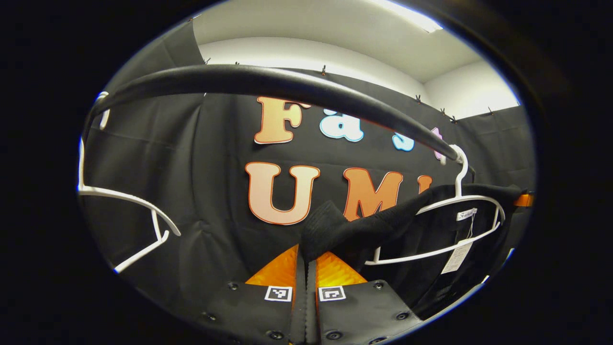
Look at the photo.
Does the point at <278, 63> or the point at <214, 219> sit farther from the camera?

The farther one is the point at <278, 63>.

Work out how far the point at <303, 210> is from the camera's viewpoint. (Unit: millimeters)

About 737 mm.

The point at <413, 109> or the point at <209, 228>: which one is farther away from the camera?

Probably the point at <413, 109>.

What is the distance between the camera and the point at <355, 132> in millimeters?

Maybe 792 mm.

